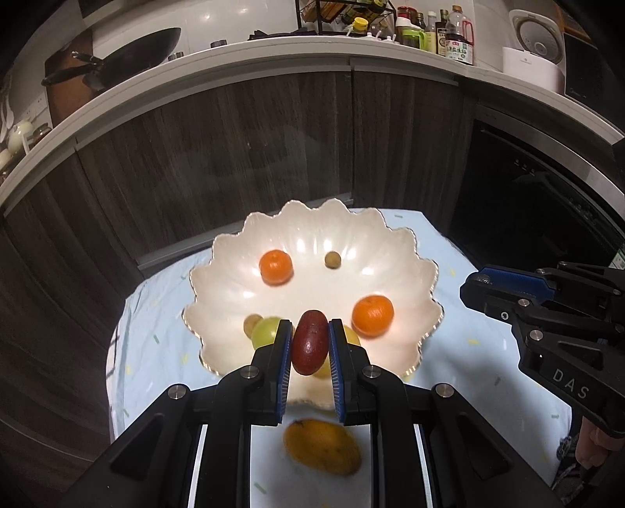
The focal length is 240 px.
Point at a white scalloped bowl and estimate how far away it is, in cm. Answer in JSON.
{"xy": [312, 215], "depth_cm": 34.7}
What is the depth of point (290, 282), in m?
0.324
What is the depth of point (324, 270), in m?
0.333
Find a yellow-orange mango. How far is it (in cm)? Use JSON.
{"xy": [322, 446], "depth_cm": 15.9}
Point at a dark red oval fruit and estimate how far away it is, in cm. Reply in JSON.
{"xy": [310, 345], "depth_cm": 10.6}
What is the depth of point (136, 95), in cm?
24.9
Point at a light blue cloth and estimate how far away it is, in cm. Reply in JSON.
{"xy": [449, 351], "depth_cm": 23.1}
